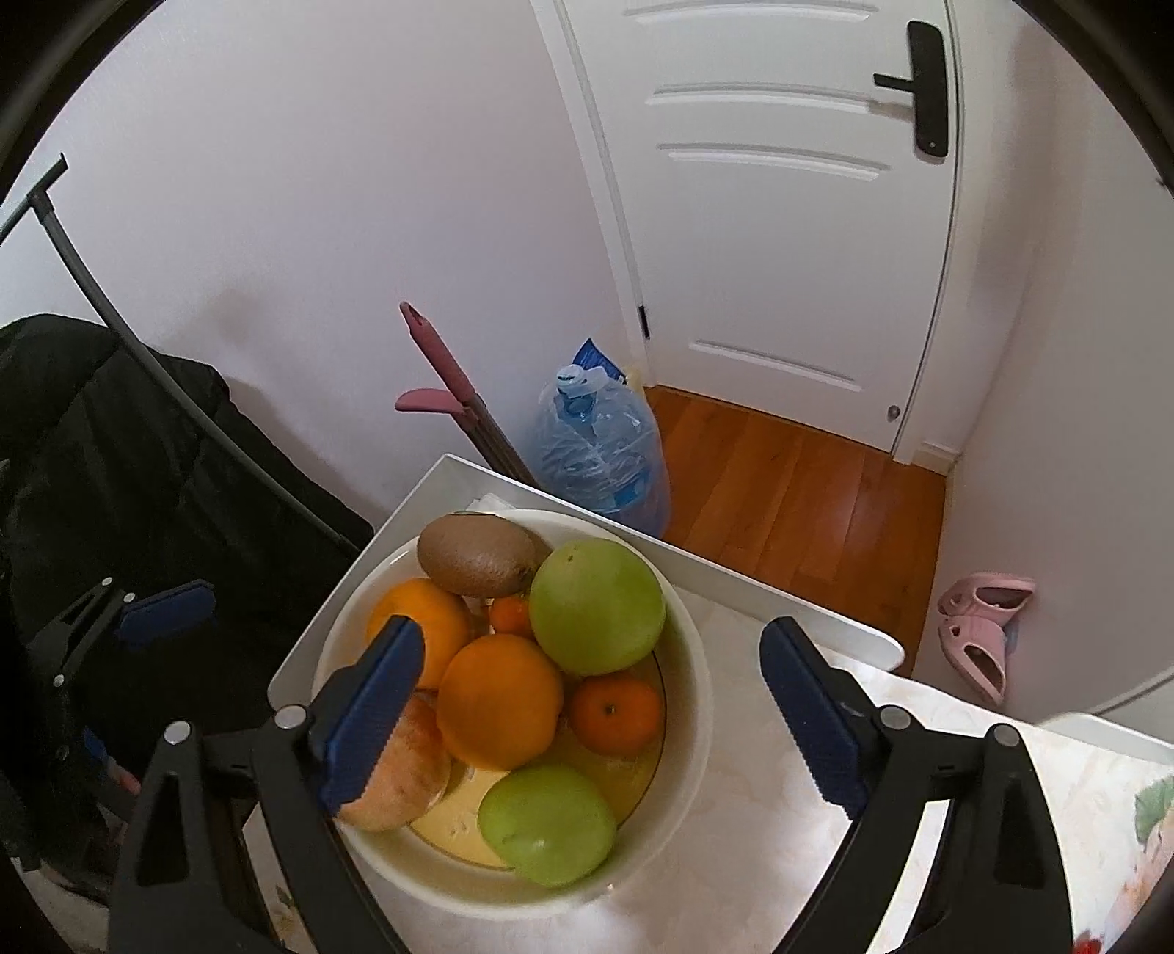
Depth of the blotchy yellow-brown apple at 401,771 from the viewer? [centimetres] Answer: 13.9 centimetres.
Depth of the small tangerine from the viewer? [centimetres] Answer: 16.4 centimetres.
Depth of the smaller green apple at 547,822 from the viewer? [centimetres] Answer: 12.6 centimetres.
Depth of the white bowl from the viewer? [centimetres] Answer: 16.2 centimetres.
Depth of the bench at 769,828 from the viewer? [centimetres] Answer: 14.3 centimetres.
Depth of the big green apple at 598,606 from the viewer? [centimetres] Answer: 15.8 centimetres.
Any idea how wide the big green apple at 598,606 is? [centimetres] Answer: 5.4 centimetres.
